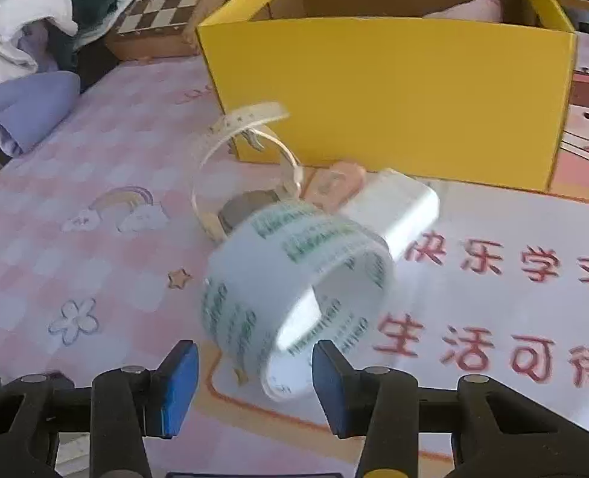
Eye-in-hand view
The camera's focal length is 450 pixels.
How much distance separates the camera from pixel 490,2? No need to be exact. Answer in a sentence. The range from the camera to pixel 490,2 is 0.33 meters.
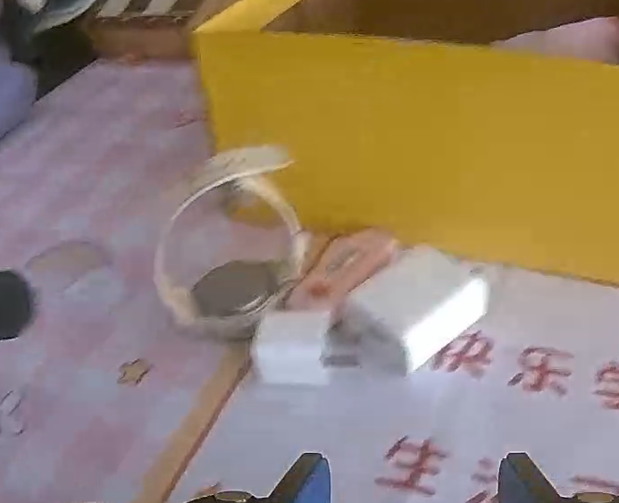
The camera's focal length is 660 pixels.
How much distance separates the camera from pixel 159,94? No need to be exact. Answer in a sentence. The range from the camera to pixel 159,94 is 0.56 meters.
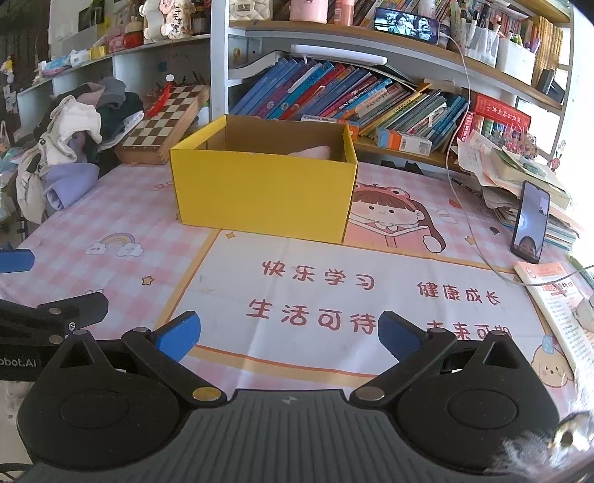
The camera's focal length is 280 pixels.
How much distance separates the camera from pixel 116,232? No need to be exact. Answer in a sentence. The range from the camera to pixel 116,232 is 0.37 meters.
